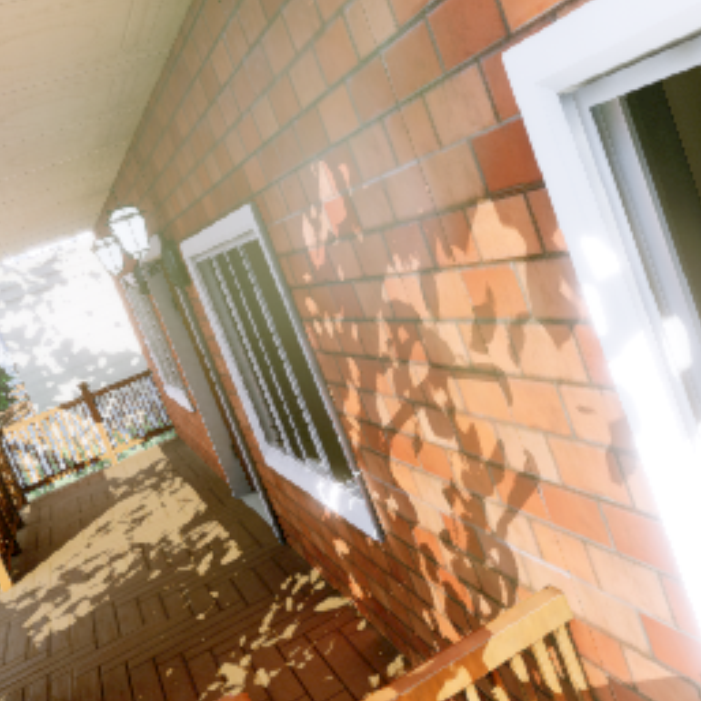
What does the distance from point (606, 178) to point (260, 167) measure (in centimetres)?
191

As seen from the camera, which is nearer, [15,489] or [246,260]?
[246,260]

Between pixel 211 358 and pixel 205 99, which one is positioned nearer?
pixel 205 99

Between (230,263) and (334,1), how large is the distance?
10.1 feet

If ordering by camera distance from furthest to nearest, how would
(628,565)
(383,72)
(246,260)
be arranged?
(246,260)
(383,72)
(628,565)

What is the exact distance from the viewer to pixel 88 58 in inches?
128

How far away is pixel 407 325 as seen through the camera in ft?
7.60

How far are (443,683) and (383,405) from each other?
3.29 feet

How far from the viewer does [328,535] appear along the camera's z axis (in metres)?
4.59

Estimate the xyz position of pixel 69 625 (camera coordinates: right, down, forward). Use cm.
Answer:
(-183, 180, 622)

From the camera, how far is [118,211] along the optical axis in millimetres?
5373

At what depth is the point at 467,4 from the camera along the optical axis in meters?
1.43

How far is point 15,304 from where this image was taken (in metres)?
18.6

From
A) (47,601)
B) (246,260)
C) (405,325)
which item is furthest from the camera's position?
(47,601)

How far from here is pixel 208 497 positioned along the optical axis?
8.02 m

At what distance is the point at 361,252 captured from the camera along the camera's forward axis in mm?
2421

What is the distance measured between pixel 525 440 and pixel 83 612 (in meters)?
5.20

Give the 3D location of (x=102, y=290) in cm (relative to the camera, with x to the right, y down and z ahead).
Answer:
(-515, -137, 1908)

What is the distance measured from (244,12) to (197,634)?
3766mm

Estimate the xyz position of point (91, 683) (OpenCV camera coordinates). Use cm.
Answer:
(-139, 181, 516)

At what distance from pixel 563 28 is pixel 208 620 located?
15.6 feet

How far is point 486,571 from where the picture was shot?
99.5 inches
